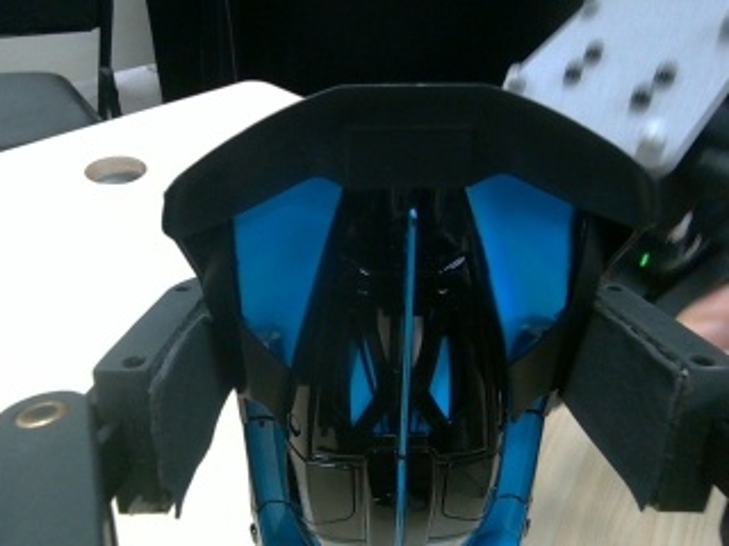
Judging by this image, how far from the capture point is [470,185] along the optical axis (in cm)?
6.9

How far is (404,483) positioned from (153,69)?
1.795 m

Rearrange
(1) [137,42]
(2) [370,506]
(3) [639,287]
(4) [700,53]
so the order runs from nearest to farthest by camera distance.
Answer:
(2) [370,506]
(4) [700,53]
(3) [639,287]
(1) [137,42]

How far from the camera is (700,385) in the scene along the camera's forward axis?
65 mm

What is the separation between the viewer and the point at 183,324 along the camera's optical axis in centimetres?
7.7

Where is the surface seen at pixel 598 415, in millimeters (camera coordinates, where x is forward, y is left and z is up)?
(82, -38, -23)

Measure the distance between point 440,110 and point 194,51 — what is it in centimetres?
152.6

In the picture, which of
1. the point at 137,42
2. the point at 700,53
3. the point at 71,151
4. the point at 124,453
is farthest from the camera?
the point at 137,42

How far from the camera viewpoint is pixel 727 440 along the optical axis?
64 mm

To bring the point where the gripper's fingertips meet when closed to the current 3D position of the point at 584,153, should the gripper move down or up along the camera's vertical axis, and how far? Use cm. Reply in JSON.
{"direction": "up", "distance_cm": 2.3}

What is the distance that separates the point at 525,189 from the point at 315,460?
0.056 m

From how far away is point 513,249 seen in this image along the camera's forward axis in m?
0.076

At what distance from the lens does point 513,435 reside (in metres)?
0.086

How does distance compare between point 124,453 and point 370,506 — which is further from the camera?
point 370,506

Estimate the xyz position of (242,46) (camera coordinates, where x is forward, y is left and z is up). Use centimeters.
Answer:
(132.4, 33.2, 61.5)

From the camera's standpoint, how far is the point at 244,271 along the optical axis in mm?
76

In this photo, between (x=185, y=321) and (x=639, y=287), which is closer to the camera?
(x=185, y=321)

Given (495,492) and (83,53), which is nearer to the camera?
(495,492)

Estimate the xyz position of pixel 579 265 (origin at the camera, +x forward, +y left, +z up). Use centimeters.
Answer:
(7.6, -3.3, 0.1)

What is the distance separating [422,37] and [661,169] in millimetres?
996

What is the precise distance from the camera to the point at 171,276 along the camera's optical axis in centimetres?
32.7

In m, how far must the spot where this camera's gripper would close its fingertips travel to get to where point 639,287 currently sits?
0.089

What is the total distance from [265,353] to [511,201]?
1.77 inches

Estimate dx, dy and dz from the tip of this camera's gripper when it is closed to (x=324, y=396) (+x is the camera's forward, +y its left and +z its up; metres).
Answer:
(-0.032, 0.012, -0.013)

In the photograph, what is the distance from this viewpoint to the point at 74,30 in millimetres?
842

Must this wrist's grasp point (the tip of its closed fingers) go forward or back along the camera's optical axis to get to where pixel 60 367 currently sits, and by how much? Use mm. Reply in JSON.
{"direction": "forward", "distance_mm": 147}

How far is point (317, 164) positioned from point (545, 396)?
0.055 meters
